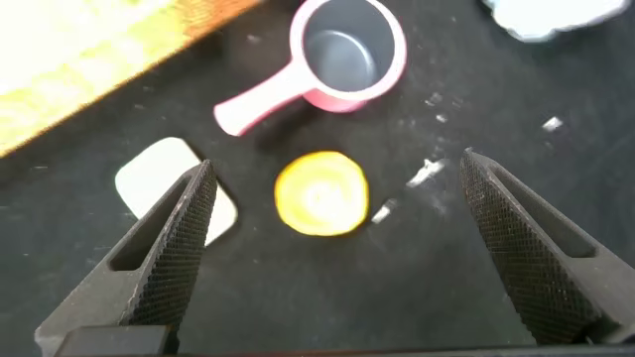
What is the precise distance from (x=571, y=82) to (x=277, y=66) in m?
0.321

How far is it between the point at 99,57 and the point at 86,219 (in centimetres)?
12.8

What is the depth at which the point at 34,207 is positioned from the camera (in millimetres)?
251

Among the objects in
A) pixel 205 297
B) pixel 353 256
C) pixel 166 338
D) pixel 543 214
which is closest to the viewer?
pixel 166 338

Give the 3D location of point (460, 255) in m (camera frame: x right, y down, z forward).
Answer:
(0.145, 0.076, 0.310)

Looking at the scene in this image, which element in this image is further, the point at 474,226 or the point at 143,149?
the point at 474,226

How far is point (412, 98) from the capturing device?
315 mm

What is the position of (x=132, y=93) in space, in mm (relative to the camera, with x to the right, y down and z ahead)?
(-153, -71, 271)

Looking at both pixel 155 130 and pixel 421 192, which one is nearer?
pixel 155 130

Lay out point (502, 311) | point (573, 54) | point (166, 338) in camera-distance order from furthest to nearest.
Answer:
point (573, 54) > point (502, 311) > point (166, 338)

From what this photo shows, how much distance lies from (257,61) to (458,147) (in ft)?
0.696

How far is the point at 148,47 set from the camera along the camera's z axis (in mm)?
252

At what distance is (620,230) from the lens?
1.128 feet

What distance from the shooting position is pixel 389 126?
309 mm

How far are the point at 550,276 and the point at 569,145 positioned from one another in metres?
0.352

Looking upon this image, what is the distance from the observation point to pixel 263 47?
0.964ft

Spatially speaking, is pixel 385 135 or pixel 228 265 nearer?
pixel 228 265

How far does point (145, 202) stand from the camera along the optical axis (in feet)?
0.829

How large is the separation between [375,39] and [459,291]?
0.818ft

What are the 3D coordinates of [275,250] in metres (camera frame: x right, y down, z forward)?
(-0.032, 0.064, 0.281)

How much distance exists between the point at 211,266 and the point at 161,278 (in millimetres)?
206

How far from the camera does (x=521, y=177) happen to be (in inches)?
12.93

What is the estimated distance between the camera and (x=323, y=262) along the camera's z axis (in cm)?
28.7
